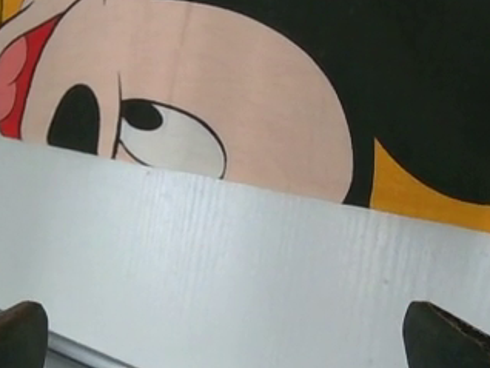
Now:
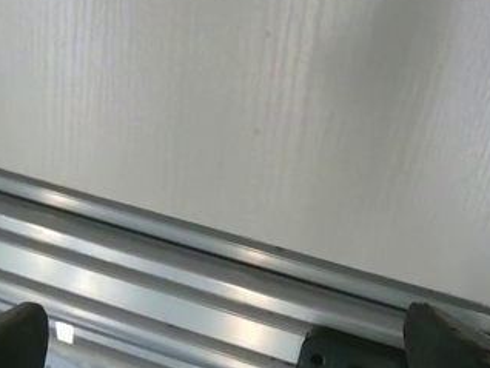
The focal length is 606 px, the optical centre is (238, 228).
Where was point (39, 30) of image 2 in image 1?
[184, 257]
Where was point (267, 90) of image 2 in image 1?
[382, 328]
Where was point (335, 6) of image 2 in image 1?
[447, 265]
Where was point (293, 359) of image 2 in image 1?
out of view
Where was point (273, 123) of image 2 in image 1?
[386, 357]
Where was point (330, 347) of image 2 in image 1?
out of view
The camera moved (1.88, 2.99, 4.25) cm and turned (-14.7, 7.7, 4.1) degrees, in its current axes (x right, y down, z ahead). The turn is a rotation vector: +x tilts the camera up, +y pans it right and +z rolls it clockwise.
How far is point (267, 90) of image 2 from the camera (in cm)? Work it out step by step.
Same point in image 1: (382, 328)
Lens distortion: small
Without the rotation = (382, 328) rotated by (14.7, -7.7, -4.1) degrees = (298, 164)
Shift in y = 164 - 90 = 74 px
Pixels from centre = 164 - 228 = -64 px
Depth = (focal length * move down - pixels from centre * move ahead) / shift = (606 * 2.99 - (-64) * 4.25) / 74 = (1811.94 - (-272)) / 74 = 2083.94 / 74 = 28.2 cm
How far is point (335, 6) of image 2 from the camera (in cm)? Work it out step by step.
Same point in image 1: (447, 265)
Lens distortion: small
Without the rotation = (447, 265) rotated by (14.7, -7.7, -4.1) degrees = (359, 97)
Shift in y = 97 - 6 = 91 px
Pixels from centre = 97 - 228 = -131 px
Depth = (focal length * move down - pixels from centre * move ahead) / shift = (606 * 2.99 - (-131) * 4.25) / 91 = (1811.94 - (-556.75)) / 91 = 2368.69 / 91 = 26.0 cm
